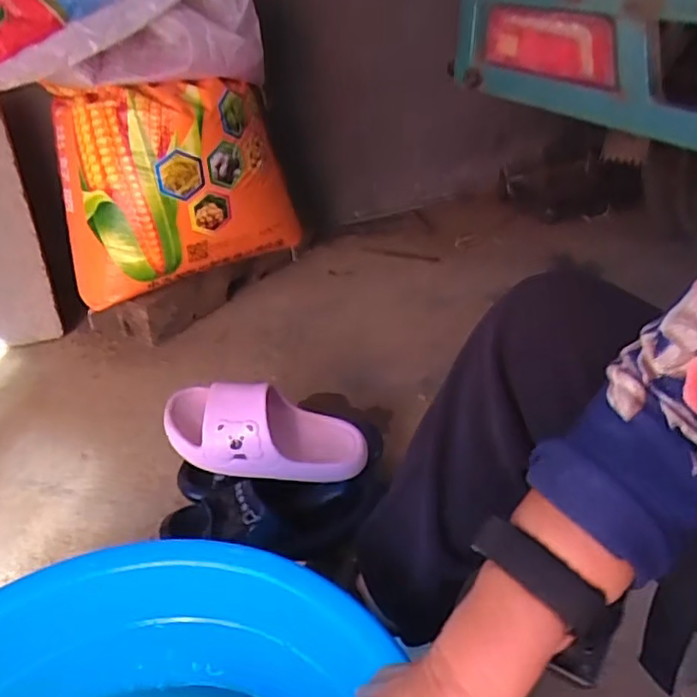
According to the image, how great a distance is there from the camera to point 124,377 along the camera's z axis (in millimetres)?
1048

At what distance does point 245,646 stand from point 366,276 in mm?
847

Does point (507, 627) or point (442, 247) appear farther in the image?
point (442, 247)

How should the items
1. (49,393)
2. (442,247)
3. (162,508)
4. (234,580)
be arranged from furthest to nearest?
(442,247), (49,393), (162,508), (234,580)

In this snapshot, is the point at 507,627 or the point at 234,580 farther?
the point at 234,580

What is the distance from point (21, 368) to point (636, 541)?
105.3 cm

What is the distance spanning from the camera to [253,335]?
3.716 ft

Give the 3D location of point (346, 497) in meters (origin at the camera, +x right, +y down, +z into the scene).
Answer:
(-0.003, 0.182, 0.744)

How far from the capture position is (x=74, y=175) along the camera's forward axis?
3.193ft

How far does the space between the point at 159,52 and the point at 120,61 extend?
0.059 metres

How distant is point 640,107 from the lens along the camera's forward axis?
28.21 inches

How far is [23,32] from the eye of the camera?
80.4cm

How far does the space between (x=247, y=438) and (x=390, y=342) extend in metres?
0.464

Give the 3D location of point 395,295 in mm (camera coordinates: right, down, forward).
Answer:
(93, -105, 1220)

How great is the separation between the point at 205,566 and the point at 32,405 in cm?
59.4

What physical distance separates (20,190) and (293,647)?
0.871 meters

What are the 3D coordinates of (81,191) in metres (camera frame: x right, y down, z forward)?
(-0.427, -0.251, 0.974)

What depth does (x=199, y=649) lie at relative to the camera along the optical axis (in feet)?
1.858

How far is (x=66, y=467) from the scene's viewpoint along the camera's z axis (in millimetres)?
871

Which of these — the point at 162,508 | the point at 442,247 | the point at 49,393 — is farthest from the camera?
the point at 442,247

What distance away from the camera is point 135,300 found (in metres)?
1.052

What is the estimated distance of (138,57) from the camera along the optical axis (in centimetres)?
90.2

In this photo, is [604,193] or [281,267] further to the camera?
[604,193]
